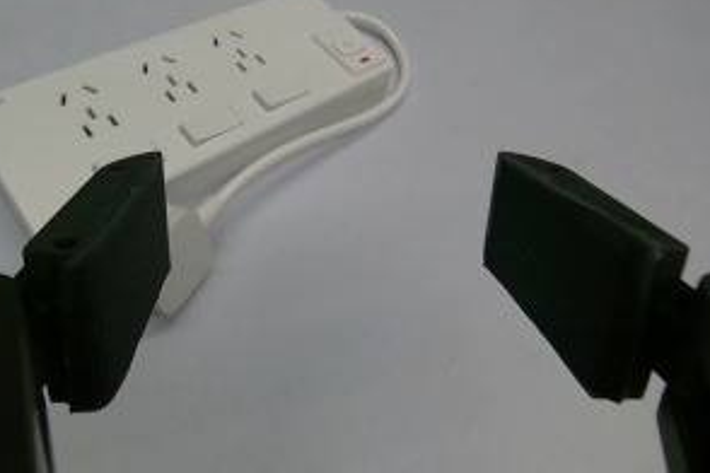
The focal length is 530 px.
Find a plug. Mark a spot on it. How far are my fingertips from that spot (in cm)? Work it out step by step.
Where the fingertips would meet: pixel (339, 218), depth: about 11.4 cm
Plug: pixel (194, 252), depth: about 21.9 cm
Ahead = object depth - fingertip depth = 21.9 - 11.4 = 10.5 cm
Right of the fingertips: about -5.2 cm
Down from the fingertips: about 2.1 cm
Straight-line distance = sqrt(ahead^2 + right^2 + down^2) = sqrt(10.5^2 + (-5.2)^2 + 2.1^2) = 11.9 cm
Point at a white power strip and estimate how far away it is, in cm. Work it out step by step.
Position in the image: (213, 92)
Edge pixels: (1, 181), (379, 48)
Span in pixels = sqrt((379 - 1)^2 + (181 - 48)^2) = 401 px
True span: about 20.7 cm
Depth = focal length * true span / span in pixels = 530 * 20.7 / 401 = 27.4 cm
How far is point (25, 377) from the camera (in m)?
0.056
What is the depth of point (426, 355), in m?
0.231
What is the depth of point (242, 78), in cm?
27.5
